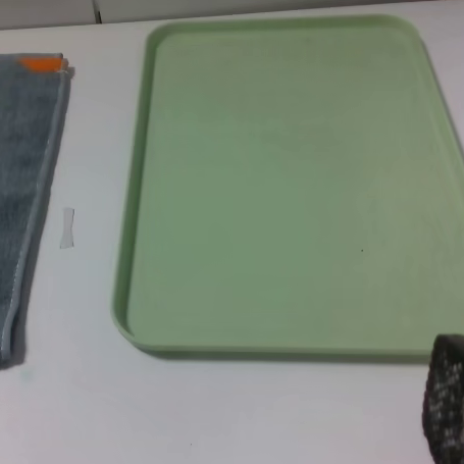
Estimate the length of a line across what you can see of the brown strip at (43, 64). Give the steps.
True size ≈ 3.8 cm
Endpoints: (22, 64), (61, 64)
Size in the image = 61 - 22 = 39 px
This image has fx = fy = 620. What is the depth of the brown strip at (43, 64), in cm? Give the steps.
Distance = focal length * true size / size in the image = 620 * 3.8 / 39 = 60.4 cm
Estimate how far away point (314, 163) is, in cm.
51.0
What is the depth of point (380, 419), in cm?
37.3
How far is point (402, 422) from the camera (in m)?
0.371
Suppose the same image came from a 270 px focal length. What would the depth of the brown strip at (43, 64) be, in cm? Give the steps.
Distance = focal length * true size / size in the image = 270 * 3.8 / 39 = 26.3 cm
